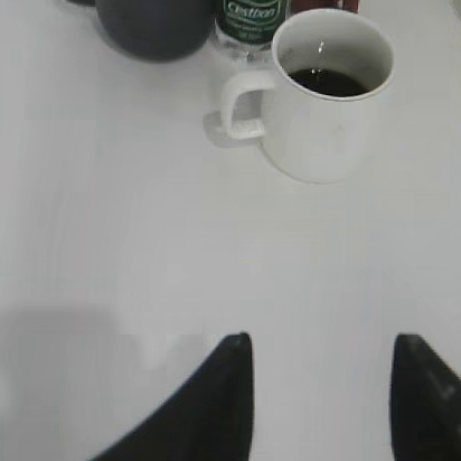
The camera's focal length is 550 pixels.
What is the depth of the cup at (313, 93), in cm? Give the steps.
Real size ~ 11.6 cm
Edge pixels: (270, 160), (363, 18)
Size in pixels = sqrt((363 - 270)**2 + (160 - 18)**2) = 170 px
Distance from the camera = focal length * real size / size in pixels = 550 * 11.6 / 170 = 37.5 cm
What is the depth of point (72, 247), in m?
0.354
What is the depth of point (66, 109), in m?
0.408
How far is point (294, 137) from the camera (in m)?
0.365
